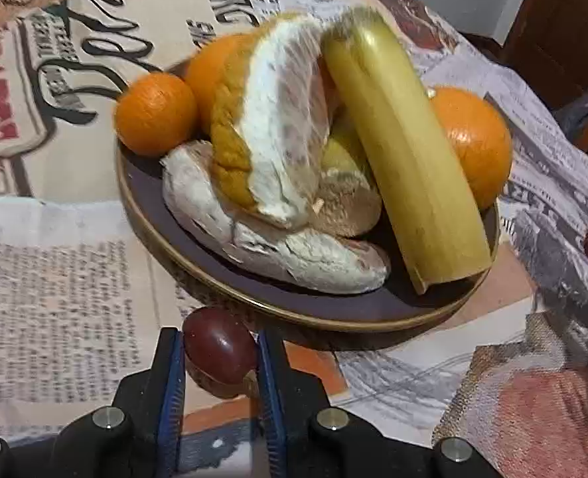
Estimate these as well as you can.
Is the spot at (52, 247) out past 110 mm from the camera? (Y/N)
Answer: Y
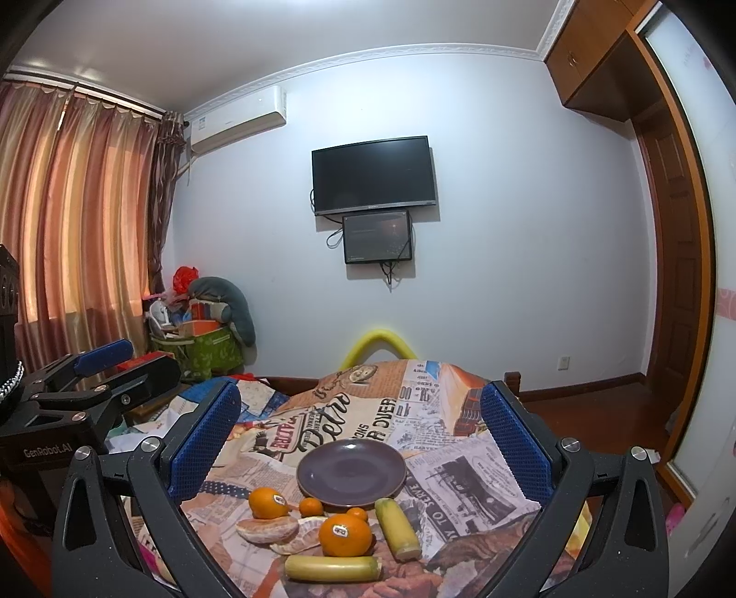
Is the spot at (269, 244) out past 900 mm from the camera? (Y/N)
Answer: Y
